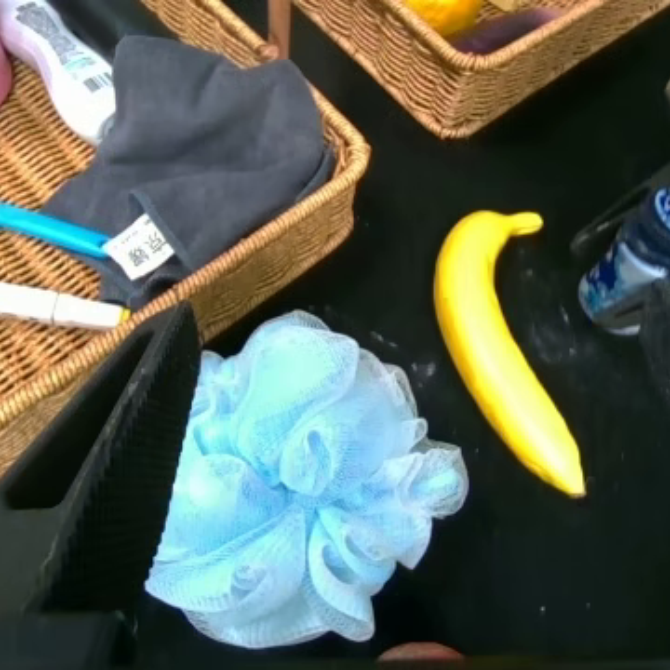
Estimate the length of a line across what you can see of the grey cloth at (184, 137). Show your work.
Physical size ~ 16.0 cm
Endpoints: (65, 219), (293, 64)
Size in pixels = sqrt((293 - 65)**2 + (219 - 64)**2) = 276 px
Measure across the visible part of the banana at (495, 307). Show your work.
Physical size ~ 15.5 cm
Endpoints: (480, 212), (520, 460)
Size in pixels = sqrt((520 - 480)**2 + (460 - 212)**2) = 251 px
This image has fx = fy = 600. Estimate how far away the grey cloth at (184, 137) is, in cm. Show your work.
Depth = focal length * physical size / size in pixels = 600 * 16.0 / 276 = 34.8 cm
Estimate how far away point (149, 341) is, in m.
0.11
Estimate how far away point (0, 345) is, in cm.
32.3
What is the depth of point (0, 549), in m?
0.07
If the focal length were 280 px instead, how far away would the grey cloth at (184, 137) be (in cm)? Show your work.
Depth = focal length * physical size / size in pixels = 280 * 16.0 / 276 = 16.2 cm
